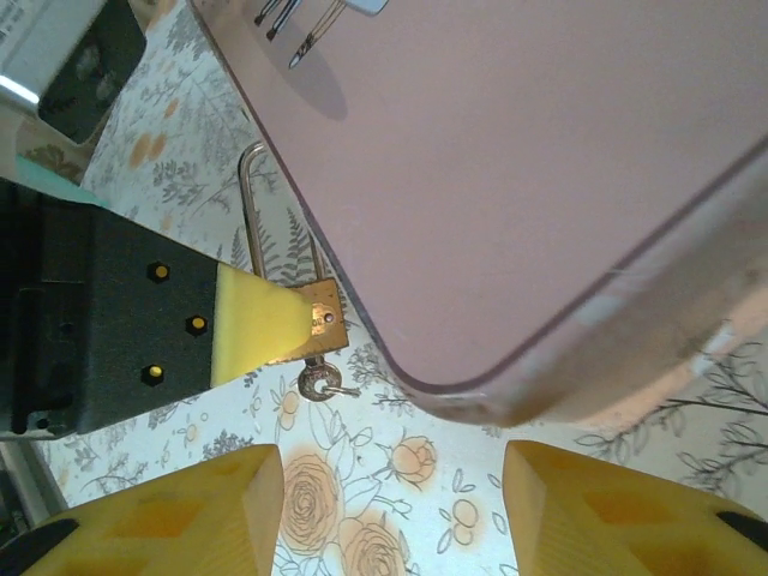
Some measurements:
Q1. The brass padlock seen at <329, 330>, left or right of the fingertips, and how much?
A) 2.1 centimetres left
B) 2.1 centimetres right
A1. A)

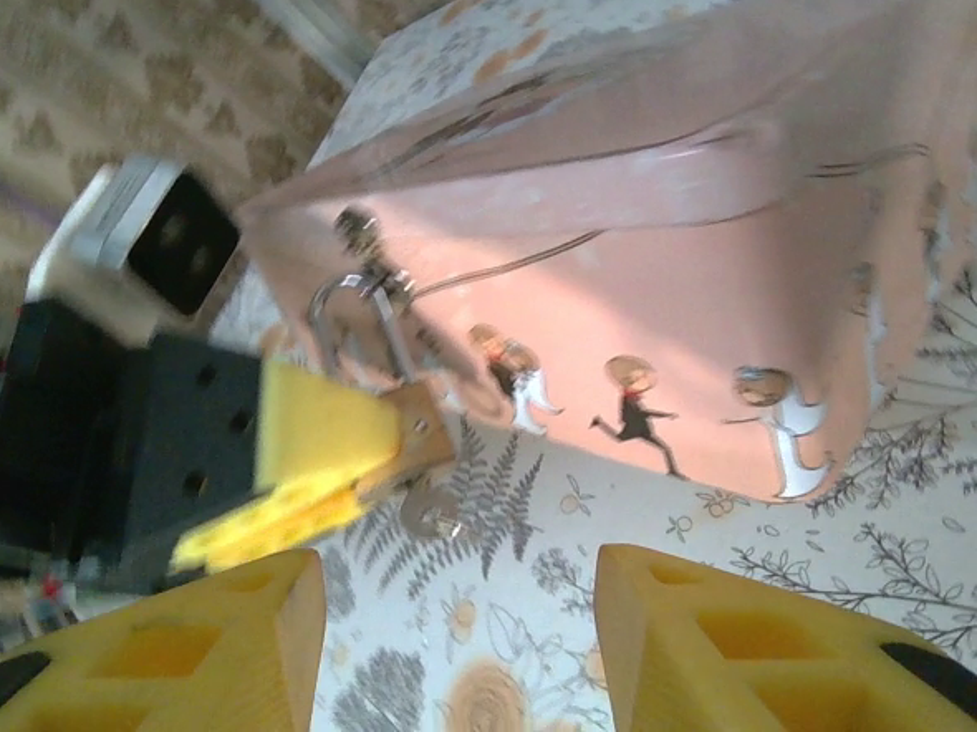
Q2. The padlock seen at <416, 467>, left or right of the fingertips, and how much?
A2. 1.0 centimetres left

